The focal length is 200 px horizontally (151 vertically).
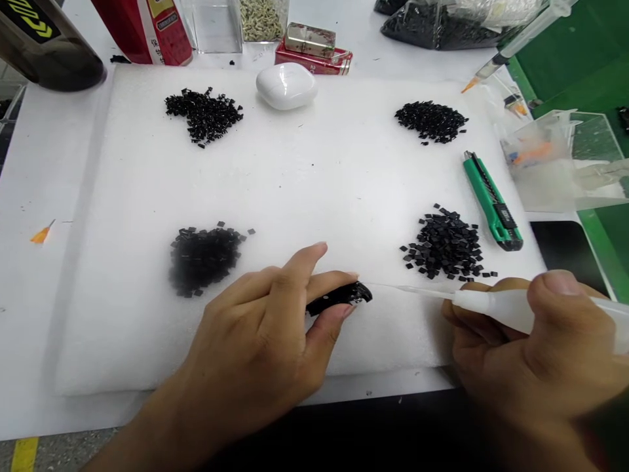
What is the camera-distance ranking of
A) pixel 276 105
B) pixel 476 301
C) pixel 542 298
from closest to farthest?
pixel 542 298
pixel 476 301
pixel 276 105

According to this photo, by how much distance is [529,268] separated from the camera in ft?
0.754

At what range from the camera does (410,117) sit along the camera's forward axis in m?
0.239

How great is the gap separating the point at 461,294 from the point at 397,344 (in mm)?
81

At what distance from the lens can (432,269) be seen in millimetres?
202

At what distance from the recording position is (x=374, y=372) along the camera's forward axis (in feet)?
0.559

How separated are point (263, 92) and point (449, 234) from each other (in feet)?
0.830

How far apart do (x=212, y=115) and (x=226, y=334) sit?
0.799ft

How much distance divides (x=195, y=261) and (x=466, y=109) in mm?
366

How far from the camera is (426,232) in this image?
208 millimetres

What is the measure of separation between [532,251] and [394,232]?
0.145 metres

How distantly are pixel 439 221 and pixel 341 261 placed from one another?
0.366 feet

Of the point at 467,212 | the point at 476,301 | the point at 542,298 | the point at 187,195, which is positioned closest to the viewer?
the point at 542,298

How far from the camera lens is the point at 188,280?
0.480ft

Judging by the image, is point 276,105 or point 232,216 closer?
point 232,216

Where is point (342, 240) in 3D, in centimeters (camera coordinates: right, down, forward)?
(2.3, 0.6, 19.0)

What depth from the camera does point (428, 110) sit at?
0.780 feet

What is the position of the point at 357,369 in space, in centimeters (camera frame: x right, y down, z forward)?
(3.2, 13.8, 16.7)

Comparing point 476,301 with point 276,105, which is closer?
point 476,301

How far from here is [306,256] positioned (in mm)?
124

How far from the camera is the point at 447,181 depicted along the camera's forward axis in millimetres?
234

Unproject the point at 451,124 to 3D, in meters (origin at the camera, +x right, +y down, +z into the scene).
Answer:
(0.144, -0.159, 0.245)
